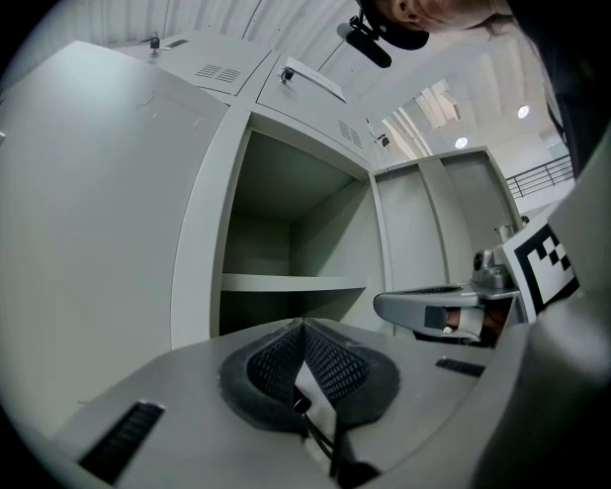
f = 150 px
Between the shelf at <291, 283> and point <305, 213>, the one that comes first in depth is the shelf at <291, 283>.
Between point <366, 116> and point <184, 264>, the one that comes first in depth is point <184, 264>.
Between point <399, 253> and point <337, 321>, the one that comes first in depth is point <399, 253>.
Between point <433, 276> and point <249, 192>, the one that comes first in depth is point <433, 276>.
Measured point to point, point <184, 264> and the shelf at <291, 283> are 131 mm apart.
